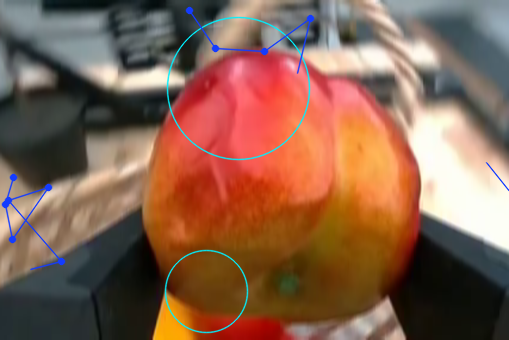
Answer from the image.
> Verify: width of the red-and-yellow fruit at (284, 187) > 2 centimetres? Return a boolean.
True
